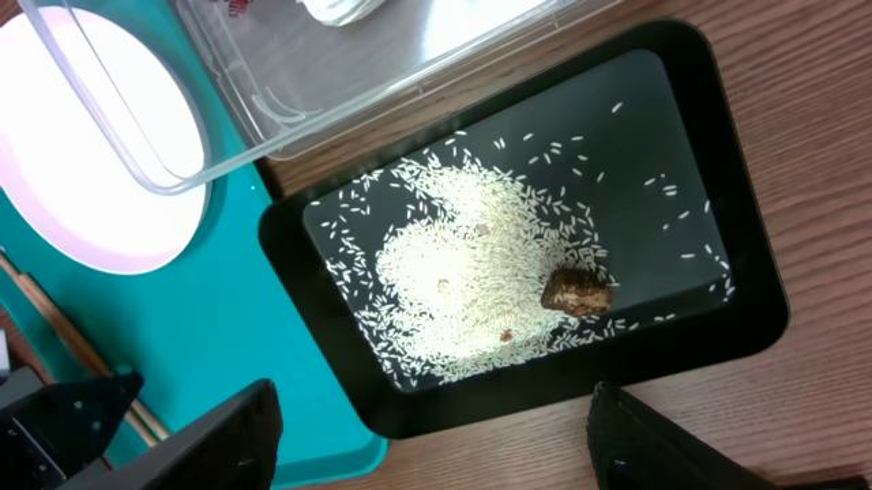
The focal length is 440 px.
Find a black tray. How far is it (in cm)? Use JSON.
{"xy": [658, 56], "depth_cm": 23.7}
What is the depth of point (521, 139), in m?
0.267
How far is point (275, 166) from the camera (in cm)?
31.1
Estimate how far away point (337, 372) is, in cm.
31.2
